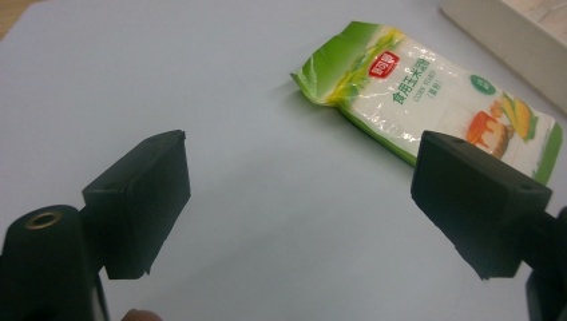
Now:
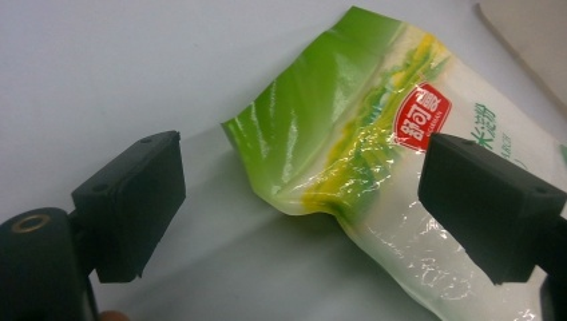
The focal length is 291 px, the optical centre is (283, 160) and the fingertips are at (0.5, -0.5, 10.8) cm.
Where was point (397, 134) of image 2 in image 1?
[369, 73]
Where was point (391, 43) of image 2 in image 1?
[371, 36]
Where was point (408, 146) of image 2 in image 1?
[374, 78]
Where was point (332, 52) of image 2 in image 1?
[338, 44]
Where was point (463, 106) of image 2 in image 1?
[407, 59]
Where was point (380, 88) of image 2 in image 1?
[362, 56]
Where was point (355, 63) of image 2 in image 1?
[350, 47]
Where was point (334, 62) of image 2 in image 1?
[339, 48]
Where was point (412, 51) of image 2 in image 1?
[382, 38]
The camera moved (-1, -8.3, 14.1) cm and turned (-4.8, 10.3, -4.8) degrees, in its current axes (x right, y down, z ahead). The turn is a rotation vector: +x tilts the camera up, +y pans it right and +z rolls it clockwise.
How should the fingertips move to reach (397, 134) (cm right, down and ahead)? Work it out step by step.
In image 1: (369, 73)
Lens distortion: small
Corrected for the turn = (369, 73) rotated by (4.8, -10.3, 4.8) degrees = (324, 55)
Shift in y = 55 − 134 = -79 px
Pixels from centre = 55 − 160 = -105 px
Depth = (focal length × move down − pixels from centre × move ahead) ÷ shift = (291 × (-8.3) − (-105) × 14.1) ÷ (-79) = (-2415.3 − (-1480.5)) ÷ (-79) = -934.8 ÷ (-79) = 11.8 cm
Right of the camera = (x − centre x) × depth ÷ focal length = (397 − 283) × 11.8 ÷ 291 = 4.6 cm
Down from the camera = (y − centre y) × depth ÷ focal length = (134 − 160) × 11.8 ÷ 291 = -1.1 cm
From the fingertips = (right, down, depth) − fingertips = (4.6, -1.1, 11.8) − (0.5, -0.5, 10.8) = (4.1, -0.6, 1.0) cm
Would the fingertips close on that exact spot? maybe
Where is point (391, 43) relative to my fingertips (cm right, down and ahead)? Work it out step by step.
In image 1: (371, 36)
Lens distortion: small
Corrected for the turn = (371, 36) rotated by (4.8, -10.3, 4.8) degrees = (329, 18)
Shift in x = 329 − 391 = -62 px
Pixels from centre = 329 − 283 = 46 px
Depth = (focal length × move right − pixels from centre × move ahead) ÷ shift = (291 × (-1) − 46 × 14.1) ÷ (-62) = (-291 − 648.6) ÷ (-62) = -939.6 ÷ (-62) = 15.2 cm
Right of the camera = (x − centre x) × depth ÷ focal length = (391 − 283) × 15.2 ÷ 291 = 5.6 cm
Down from the camera = (y − centre y) × depth ÷ focal length = (43 − 160) × 15.2 ÷ 291 = -6.1 cm
From the fingertips = (right, down, depth) − fingertips = (5.6, -6.1, 15.2) − (0.5, -0.5, 10.8) = (5.1, -5.6, 4.4) cm
Would the fingertips close on that exact spot? no
